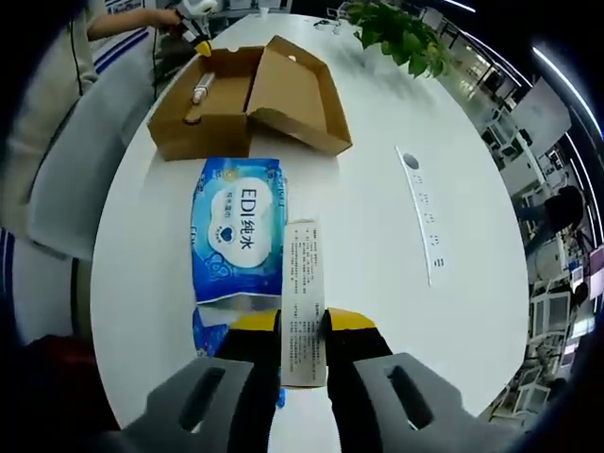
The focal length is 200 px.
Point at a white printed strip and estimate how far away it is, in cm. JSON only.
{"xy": [303, 283], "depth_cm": 12.3}
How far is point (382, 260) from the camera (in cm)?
26.9
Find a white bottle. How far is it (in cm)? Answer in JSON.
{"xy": [200, 88], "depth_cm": 31.2}
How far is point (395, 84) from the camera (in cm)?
51.4
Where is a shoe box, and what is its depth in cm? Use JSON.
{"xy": [241, 99], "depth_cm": 34.6}
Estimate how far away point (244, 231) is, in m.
0.217
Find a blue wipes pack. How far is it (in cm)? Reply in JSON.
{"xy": [236, 231], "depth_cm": 21.6}
